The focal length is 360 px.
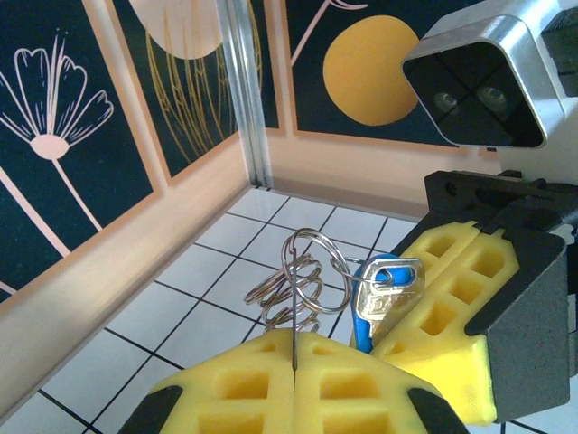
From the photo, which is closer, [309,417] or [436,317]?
[309,417]

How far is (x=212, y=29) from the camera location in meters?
0.630

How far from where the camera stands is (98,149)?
0.483 meters

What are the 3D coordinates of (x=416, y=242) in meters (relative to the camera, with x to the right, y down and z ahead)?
(0.049, 0.009, 0.136)

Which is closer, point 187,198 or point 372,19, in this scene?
point 372,19

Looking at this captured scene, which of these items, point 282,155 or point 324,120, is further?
point 282,155

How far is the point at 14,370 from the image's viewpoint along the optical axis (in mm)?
438

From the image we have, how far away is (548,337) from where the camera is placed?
106 millimetres

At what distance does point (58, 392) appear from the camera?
0.436m

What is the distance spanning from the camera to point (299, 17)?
0.607 metres

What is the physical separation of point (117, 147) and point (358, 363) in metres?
0.524

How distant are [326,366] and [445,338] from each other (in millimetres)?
49

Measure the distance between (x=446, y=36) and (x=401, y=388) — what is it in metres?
0.104

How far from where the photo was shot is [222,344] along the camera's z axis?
46.9 centimetres

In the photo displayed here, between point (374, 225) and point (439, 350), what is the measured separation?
54.7 cm

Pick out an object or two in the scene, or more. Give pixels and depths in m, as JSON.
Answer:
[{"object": "key", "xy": [386, 298], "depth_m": 0.112}]

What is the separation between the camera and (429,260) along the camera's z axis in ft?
0.414

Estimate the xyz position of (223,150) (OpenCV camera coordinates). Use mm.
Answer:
(-130, -139, 728)
